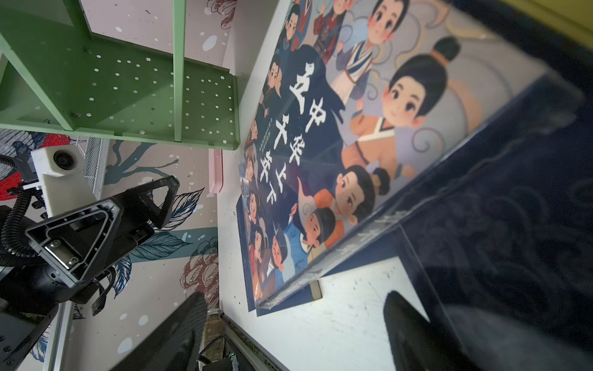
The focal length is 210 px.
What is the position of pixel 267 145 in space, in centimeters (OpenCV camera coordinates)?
(-2.7, -3.2, 19.9)

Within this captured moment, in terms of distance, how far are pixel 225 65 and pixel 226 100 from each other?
24.5 centimetres

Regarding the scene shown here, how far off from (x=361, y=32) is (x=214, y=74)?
1.576 feet

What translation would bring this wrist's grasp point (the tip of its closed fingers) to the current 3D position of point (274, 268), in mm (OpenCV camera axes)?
(-16, 15, 77)

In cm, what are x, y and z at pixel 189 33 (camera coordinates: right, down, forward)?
(-30.9, -40.5, 60.7)

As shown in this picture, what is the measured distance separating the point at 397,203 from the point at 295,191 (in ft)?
0.255

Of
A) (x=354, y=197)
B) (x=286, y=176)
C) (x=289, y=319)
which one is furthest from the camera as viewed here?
(x=289, y=319)

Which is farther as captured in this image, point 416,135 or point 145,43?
point 145,43

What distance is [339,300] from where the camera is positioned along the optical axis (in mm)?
169

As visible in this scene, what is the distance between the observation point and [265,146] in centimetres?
20.3

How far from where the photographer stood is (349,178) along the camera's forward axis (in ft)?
0.328

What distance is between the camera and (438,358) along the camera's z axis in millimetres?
61

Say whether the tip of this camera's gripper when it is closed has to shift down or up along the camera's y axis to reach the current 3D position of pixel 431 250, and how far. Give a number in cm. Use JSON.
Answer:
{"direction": "up", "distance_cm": 2.2}

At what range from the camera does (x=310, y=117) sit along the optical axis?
0.132 m

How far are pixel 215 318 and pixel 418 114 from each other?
0.660m

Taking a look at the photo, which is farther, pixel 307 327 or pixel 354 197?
pixel 307 327

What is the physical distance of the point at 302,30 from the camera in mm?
146

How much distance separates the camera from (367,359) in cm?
14.3

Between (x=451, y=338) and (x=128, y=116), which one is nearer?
(x=451, y=338)

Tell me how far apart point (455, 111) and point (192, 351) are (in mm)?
124

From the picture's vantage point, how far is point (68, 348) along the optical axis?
20.26 inches

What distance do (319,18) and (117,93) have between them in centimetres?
43.8

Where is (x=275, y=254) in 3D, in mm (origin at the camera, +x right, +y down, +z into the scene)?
(-17, 56, 173)

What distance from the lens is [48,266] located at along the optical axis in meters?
0.231

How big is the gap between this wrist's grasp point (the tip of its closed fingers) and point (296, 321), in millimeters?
162

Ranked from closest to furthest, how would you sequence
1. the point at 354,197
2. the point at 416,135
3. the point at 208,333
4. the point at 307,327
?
the point at 416,135
the point at 354,197
the point at 307,327
the point at 208,333

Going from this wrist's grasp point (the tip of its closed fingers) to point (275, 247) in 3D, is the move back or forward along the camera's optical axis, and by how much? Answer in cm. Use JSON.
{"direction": "forward", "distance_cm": 7.8}
